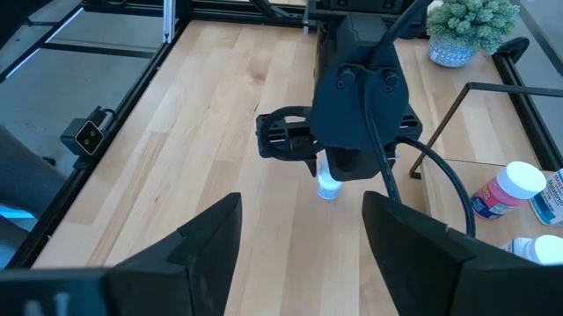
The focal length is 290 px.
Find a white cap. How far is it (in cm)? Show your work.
Location: (521, 179)
Edge pixels: (508, 193), (535, 166)
Apparent span = √((535 - 508)² + (193 - 166)²) = 38 px
Actual span ≈ 4.0 cm
Distance = focal length × actual span / apparent span = 290 × 4.0 / 38 = 30.5 cm
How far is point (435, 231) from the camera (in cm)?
7.2
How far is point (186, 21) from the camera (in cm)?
71.6
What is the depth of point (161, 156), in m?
0.473
